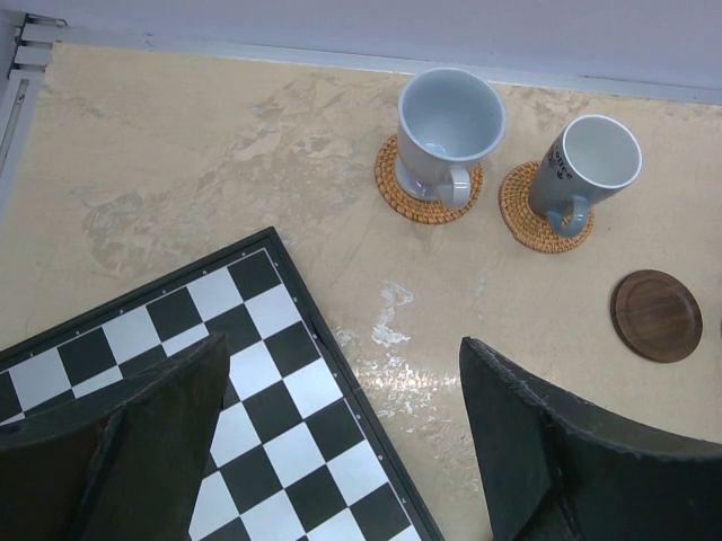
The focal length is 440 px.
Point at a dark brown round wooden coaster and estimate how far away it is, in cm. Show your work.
Position in the image: (656, 310)
Edges: (621, 280), (692, 351)
Size in pixels = √((692 - 621)² + (351 - 280)²) = 100 px
True size ≈ 9.1 cm
Distance = focal length × true size / size in pixels = 440 × 9.1 / 100 = 40.0 cm
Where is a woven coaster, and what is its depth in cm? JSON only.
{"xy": [420, 211], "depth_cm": 42.2}
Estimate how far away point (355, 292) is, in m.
0.40
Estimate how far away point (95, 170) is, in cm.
40.6
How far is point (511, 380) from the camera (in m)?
0.10
